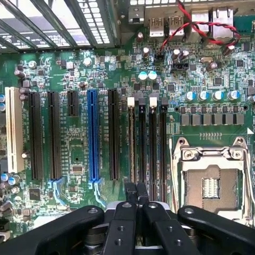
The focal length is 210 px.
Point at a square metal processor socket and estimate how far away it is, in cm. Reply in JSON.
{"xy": [212, 180], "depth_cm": 20.5}
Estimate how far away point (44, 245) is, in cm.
7.8
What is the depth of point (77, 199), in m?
0.219
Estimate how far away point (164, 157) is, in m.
0.207
